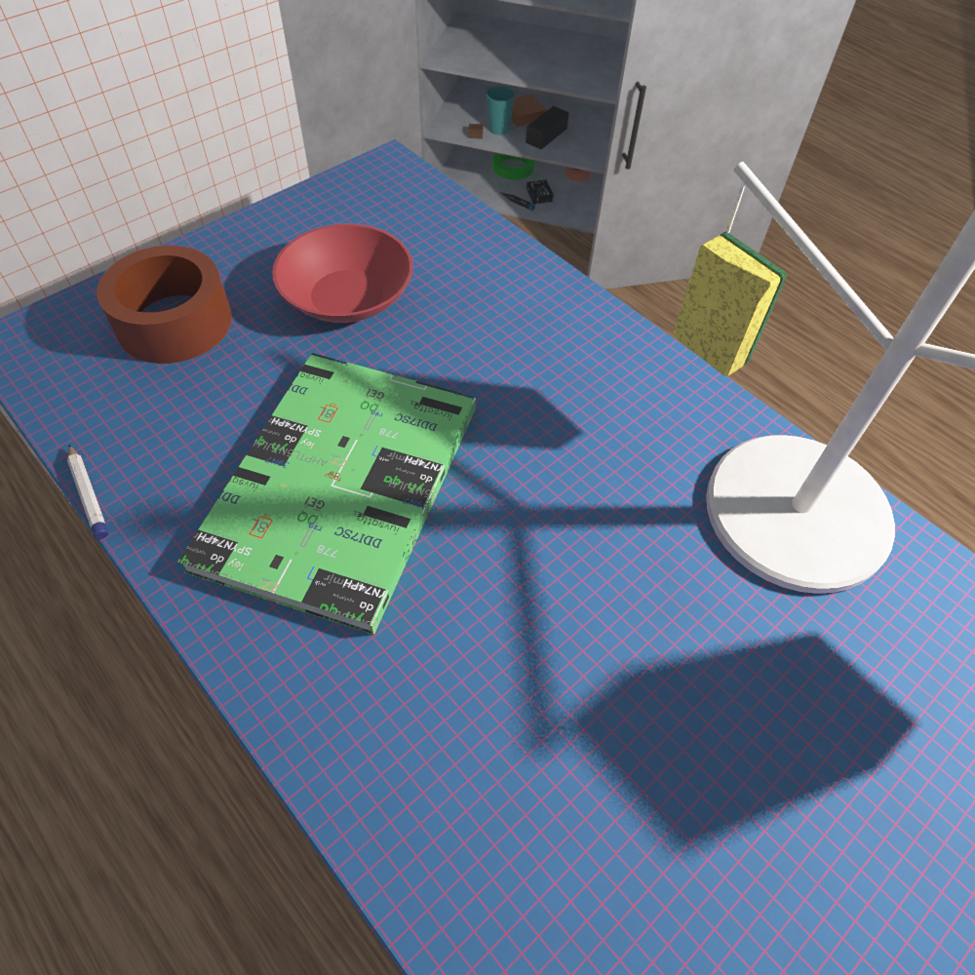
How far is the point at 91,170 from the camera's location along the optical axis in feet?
3.11

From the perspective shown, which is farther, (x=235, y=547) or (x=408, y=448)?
(x=408, y=448)

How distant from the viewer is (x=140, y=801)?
115.7 centimetres

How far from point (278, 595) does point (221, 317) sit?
0.29m

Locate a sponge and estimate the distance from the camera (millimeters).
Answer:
(727, 302), 539 millimeters

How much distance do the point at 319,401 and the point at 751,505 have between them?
1.202 feet

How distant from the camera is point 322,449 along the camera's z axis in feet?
2.08

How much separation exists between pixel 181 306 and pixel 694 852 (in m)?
0.59

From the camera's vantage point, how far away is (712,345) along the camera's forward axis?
573 millimetres

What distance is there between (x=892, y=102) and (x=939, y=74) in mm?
264

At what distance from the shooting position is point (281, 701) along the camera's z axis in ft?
1.75

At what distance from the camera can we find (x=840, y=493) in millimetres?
628

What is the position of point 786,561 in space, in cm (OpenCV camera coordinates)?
(22.6, 5.6, 59.1)

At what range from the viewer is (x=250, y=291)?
0.76 m

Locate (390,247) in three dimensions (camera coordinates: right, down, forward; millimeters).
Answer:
(-95, -236, 766)

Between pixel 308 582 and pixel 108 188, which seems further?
pixel 108 188

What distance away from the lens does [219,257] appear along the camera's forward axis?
0.79 m

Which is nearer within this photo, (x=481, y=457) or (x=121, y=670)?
(x=481, y=457)
